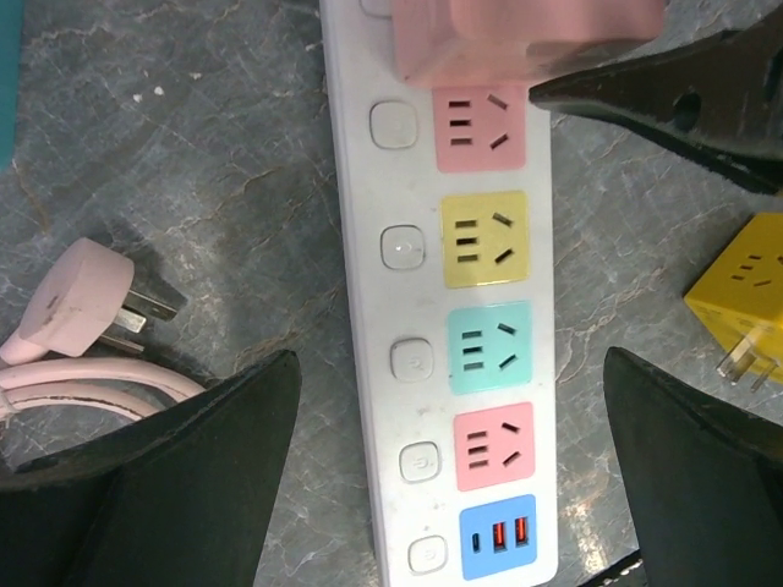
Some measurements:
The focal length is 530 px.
Toward the pale pink plug located at (x=467, y=42), the white power strip located at (x=453, y=343) must move in the image in this vertical direction: up.
the white power strip located at (x=453, y=343) is the destination; in depth from the camera, the pale pink plug located at (x=467, y=42) goes farther
